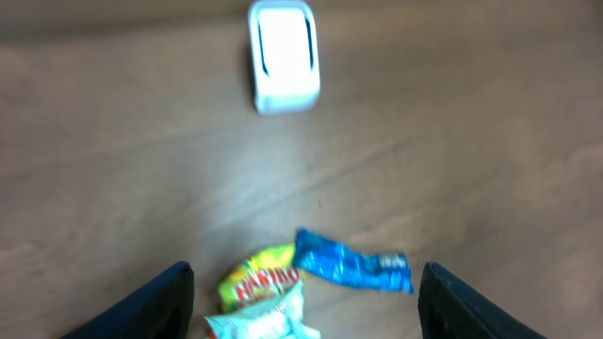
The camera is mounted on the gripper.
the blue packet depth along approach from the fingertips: 24.8 centimetres.
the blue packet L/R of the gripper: Right.
